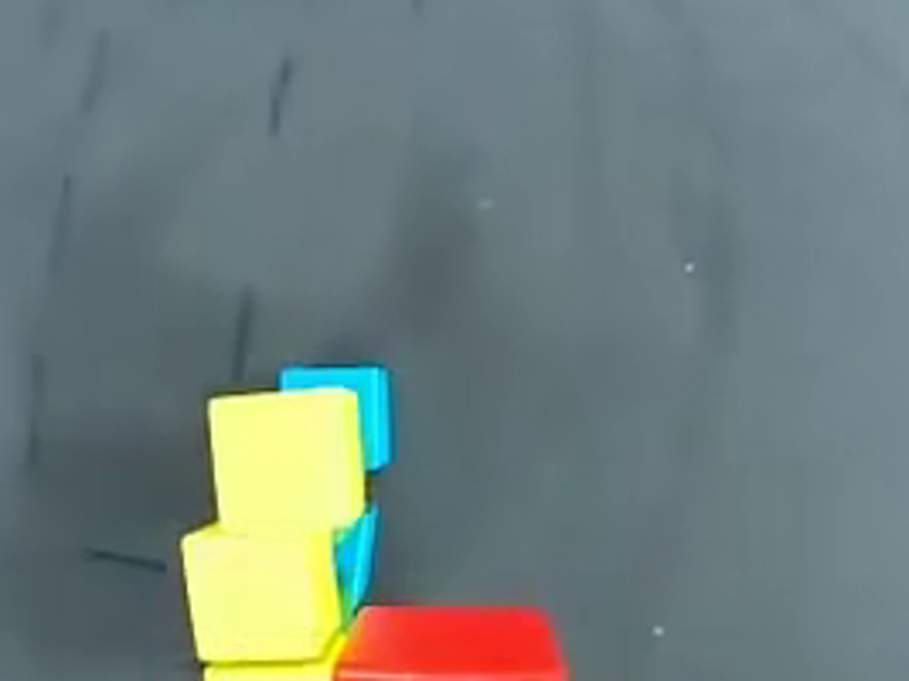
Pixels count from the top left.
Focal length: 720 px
**Question:** How wide is the yellow cube @ [287, 444] from the gripper's point of view in cm?
**Answer:** 3.3 centimetres

